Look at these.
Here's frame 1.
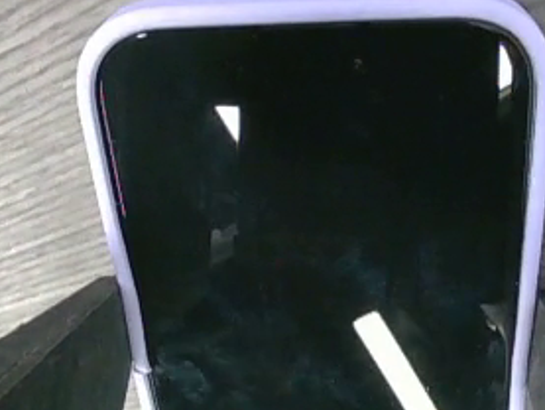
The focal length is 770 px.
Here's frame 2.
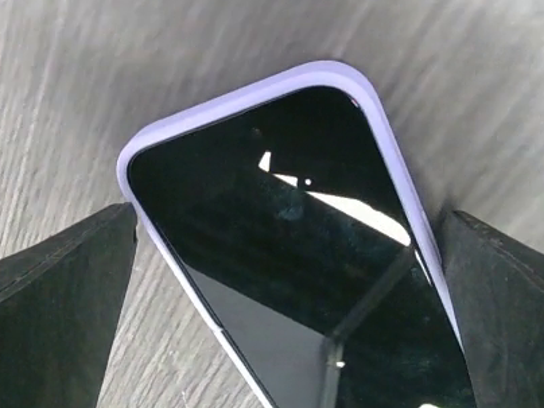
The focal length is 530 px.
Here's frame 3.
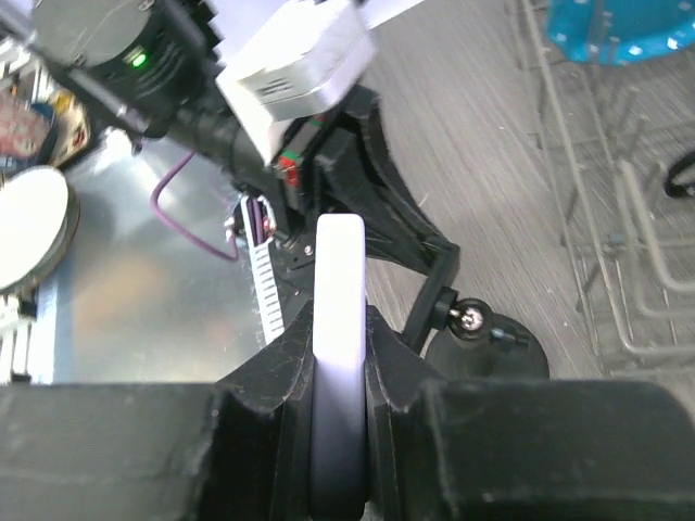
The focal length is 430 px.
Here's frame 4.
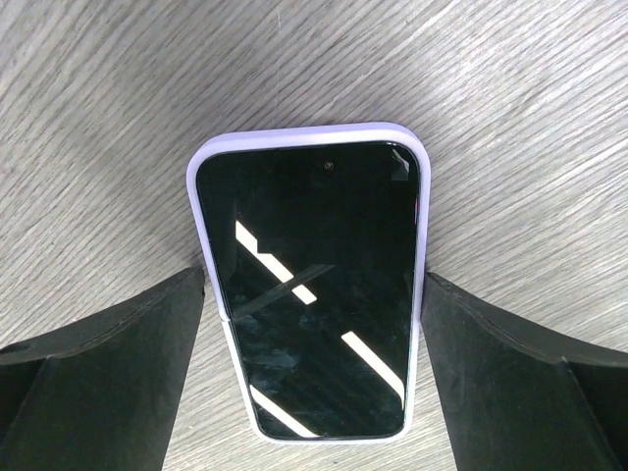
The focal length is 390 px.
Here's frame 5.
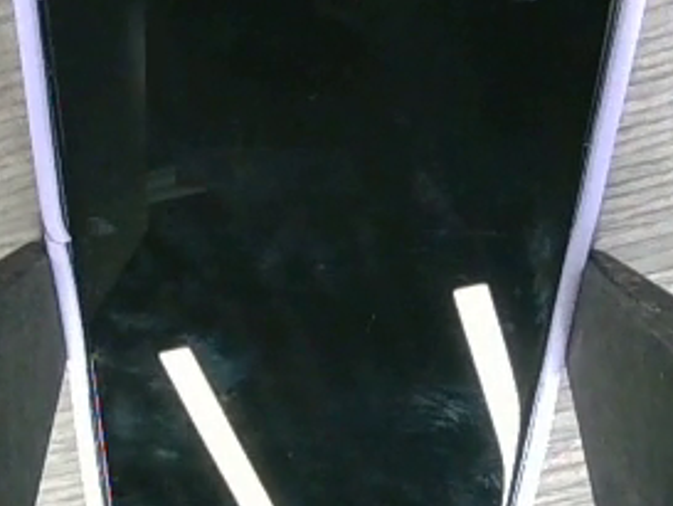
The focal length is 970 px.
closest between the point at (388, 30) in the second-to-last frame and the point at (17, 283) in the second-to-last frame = the point at (388, 30) in the second-to-last frame
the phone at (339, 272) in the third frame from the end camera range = 3.9 in
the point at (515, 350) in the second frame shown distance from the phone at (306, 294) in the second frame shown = 2.7 in
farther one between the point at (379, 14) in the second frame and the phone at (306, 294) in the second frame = the phone at (306, 294) in the second frame
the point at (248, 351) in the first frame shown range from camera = 5.6 in
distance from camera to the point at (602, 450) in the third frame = 1.2 in
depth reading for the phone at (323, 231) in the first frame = 5.0 in
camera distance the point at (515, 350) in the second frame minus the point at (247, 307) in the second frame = -2.7 in
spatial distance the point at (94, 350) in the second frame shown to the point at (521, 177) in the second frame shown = 4.6 in
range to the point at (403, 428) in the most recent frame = 6.1 in
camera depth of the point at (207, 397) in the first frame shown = 5.9 in
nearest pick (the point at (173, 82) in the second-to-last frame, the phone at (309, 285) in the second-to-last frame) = the point at (173, 82) in the second-to-last frame
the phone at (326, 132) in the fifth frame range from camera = 4.9 in
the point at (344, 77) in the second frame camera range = 4.9 in
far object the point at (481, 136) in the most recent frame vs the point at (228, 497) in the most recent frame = the point at (228, 497) in the most recent frame
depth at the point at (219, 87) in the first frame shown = 4.7 in
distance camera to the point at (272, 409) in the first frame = 5.8 in
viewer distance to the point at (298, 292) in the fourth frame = 5.6 in
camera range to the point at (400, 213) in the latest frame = 5.2 in
